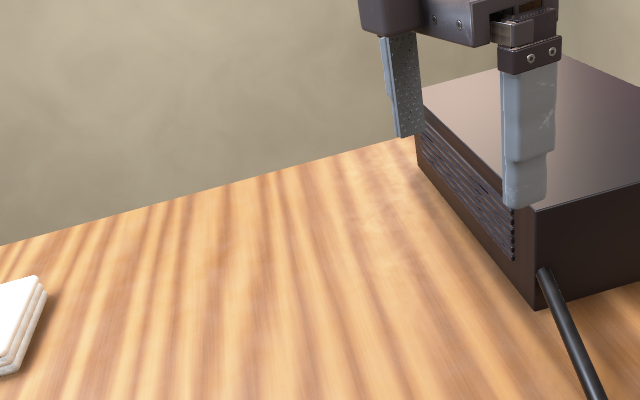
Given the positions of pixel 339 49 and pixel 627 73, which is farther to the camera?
pixel 339 49

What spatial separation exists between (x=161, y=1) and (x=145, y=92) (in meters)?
0.369

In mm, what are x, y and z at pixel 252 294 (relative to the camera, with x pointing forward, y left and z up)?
(676, 86, -121)

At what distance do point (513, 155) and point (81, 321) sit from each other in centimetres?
63.3

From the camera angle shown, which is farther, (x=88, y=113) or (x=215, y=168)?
(x=215, y=168)

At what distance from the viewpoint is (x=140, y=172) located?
2342mm

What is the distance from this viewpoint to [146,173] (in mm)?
2350

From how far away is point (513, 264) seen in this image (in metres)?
0.577

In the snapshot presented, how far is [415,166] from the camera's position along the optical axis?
2.836 ft

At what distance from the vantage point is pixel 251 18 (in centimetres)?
211.2

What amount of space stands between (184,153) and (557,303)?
2040 millimetres

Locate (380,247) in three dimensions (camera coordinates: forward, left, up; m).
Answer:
(0.704, -0.080, -0.063)

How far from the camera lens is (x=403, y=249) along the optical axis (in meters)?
0.691

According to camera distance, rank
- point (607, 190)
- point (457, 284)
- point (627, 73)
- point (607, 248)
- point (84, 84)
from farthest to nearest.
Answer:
point (84, 84) → point (627, 73) → point (457, 284) → point (607, 248) → point (607, 190)

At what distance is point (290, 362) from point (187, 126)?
186.0cm

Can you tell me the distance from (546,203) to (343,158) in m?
0.480

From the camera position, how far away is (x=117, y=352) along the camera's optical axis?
63.6 cm

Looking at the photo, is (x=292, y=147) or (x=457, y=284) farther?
(x=292, y=147)

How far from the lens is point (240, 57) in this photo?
2.179 m

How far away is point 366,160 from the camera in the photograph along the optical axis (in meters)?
0.916

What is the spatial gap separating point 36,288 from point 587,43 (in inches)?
77.74

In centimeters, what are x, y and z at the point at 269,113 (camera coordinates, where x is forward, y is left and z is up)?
(232.0, 22.1, 37.9)

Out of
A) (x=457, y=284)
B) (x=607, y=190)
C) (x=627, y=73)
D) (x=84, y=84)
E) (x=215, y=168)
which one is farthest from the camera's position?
(x=215, y=168)
